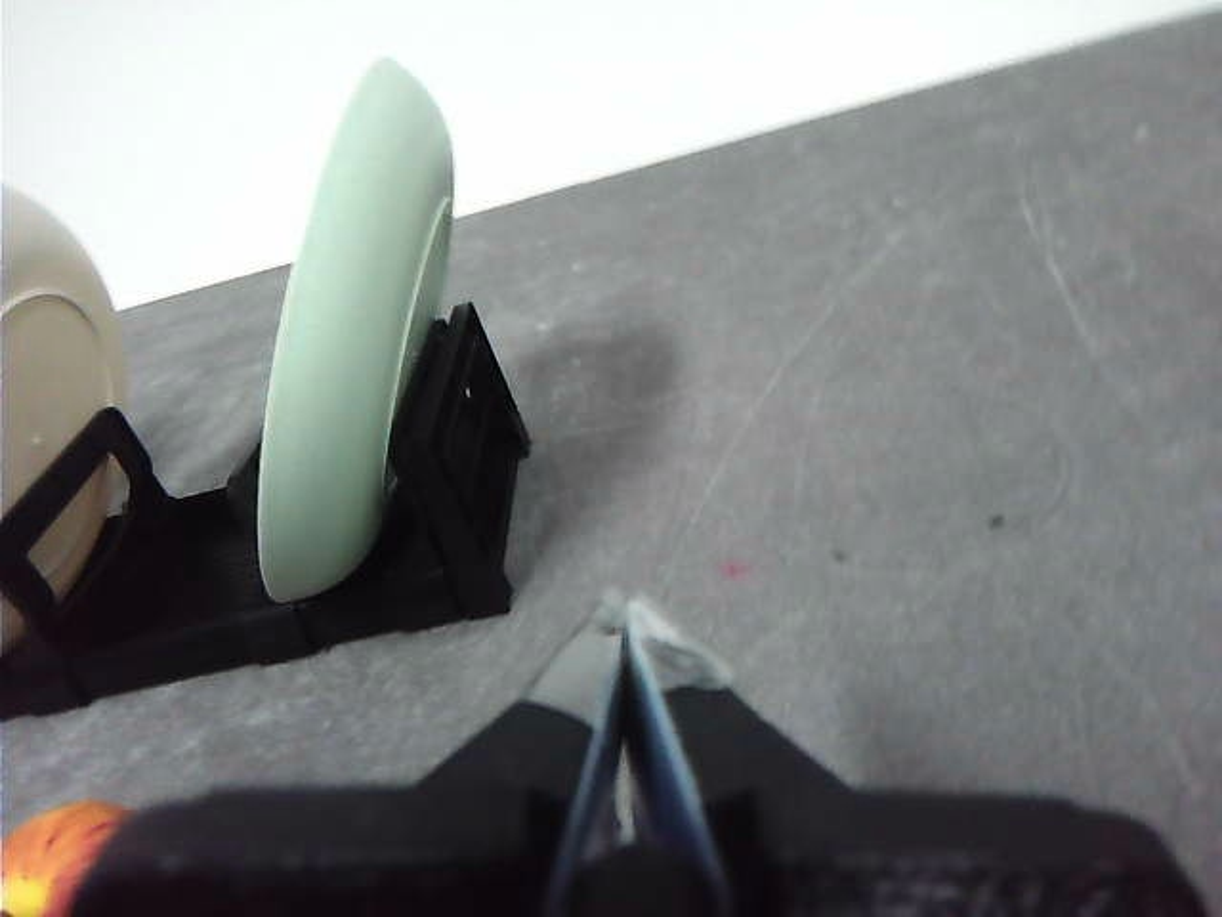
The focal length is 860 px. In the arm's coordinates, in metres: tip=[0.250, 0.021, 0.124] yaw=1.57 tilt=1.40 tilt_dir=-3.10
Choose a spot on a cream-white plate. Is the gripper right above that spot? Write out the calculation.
Cream-white plate: pixel (48, 400)
Spot straight below the gripper: below the picture
Gap right in the picture ≈ -0.241 m
Gap up in the picture ≈ 0.208 m
Picture right, in the arm's axes = (cos(yaw), sin(yaw)) = (cos(1.57), sin(1.57)) = (0.001, 1.000)
Picture up, in the arm's axes = (-sin(yaw), cos(yaw)) = (-1.000, 0.001)
Move = gap right × picture right + gap up × picture up = -0.241 × (0.001, 1.000) + 0.208 × (-1.000, 0.001) = (-0.208, -0.241) m
Goal = tip + move = (0.250, 0.021) + (-0.208, -0.241) = (0.042, -0.220) m
Distance to move = √((-0.208)² + (-0.241)²) = 0.318 m
Lined up (within 0.02 m)? 0.318 ≥ 0.02, so no
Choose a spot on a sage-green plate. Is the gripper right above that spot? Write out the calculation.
Sage-green plate: pixel (354, 335)
Spot straight below the gripper: below the picture
Gap right in the picture ≈ -0.072 m
Gap up in the picture ≈ 0.118 m
Picture right, in the arm's axes = (cos(yaw), sin(yaw)) = (cos(1.57), sin(1.57)) = (0.001, 1.000)
Picture up, in the arm's axes = (-sin(yaw), cos(yaw)) = (-1.000, 0.001)
Move = gap right × picture right + gap up × picture up = -0.072 × (0.001, 1.000) + 0.118 × (-1.000, 0.001) = (-0.118, -0.072) m
Goal = tip + move = (0.250, 0.021) + (-0.118, -0.072) = (0.132, -0.051) m
Distance to move = √((-0.118)² + (-0.072)²) = 0.138 m
Lined up (within 0.02 m)? 0.138 ≥ 0.02, so no
